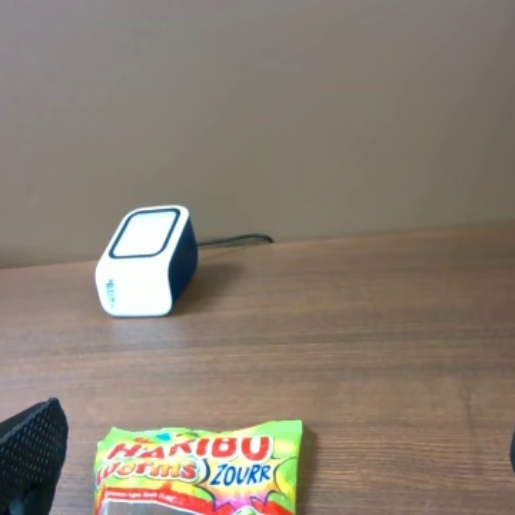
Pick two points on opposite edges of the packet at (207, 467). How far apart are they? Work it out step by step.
Real size ≈ 12.6 cm
Edge pixels: (95, 467), (296, 467)
Size in the image = 296 − 95 = 201 px
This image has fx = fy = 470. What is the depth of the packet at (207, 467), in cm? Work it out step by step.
Depth = focal length × real size ÷ size in the image = 470 × 12.6 ÷ 201 = 29.5 cm
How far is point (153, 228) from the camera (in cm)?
54.2
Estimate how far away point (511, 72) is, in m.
0.52
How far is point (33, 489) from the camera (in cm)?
8.4
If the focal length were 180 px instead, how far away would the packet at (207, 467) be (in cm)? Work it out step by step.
Depth = focal length × real size ÷ size in the image = 180 × 12.6 ÷ 201 = 11.3 cm
